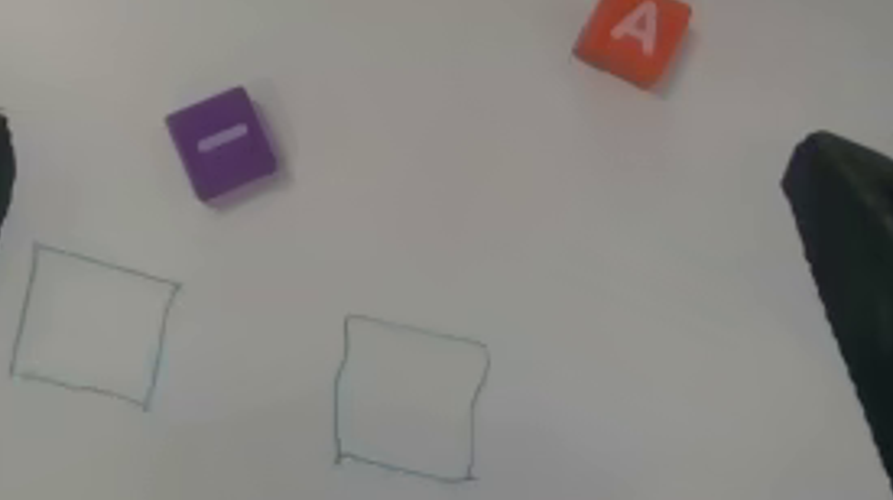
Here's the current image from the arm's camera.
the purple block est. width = 0.029 metres.
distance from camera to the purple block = 0.359 metres.
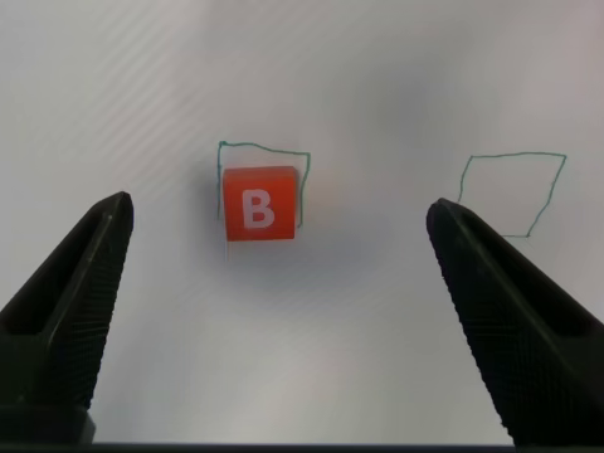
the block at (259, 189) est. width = 0.030 metres.
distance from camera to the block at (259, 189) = 0.168 metres.
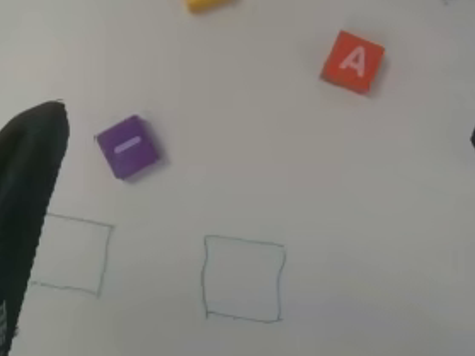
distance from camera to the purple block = 0.340 metres.
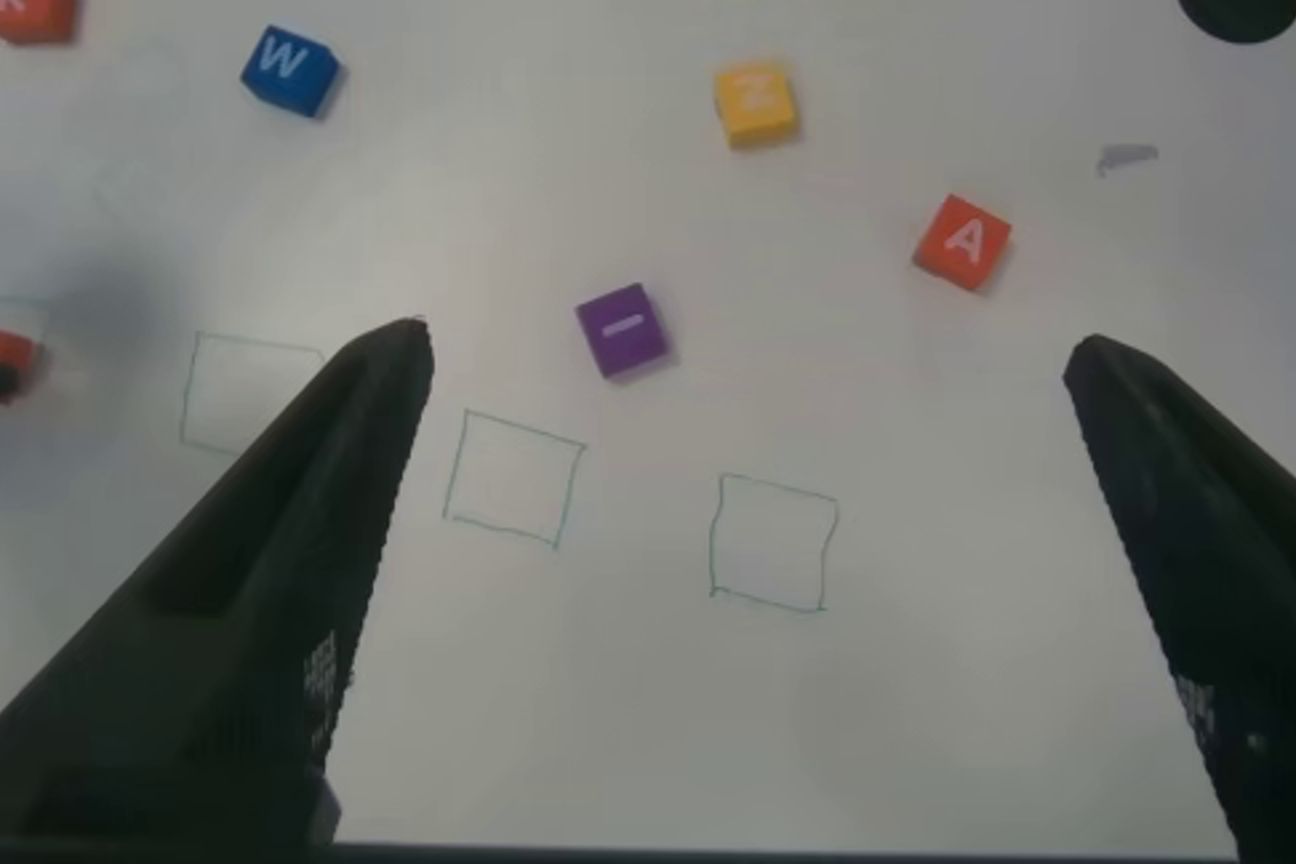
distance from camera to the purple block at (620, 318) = 0.358 metres.
